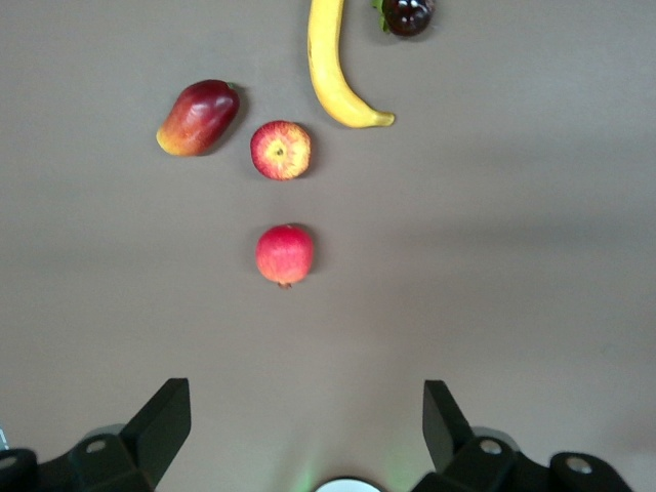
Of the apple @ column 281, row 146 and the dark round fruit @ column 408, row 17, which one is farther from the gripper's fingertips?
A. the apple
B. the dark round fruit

B. the dark round fruit

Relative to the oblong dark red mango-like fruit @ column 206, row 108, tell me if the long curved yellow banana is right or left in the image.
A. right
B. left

A. right

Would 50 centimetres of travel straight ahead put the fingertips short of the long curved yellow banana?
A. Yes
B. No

B. No

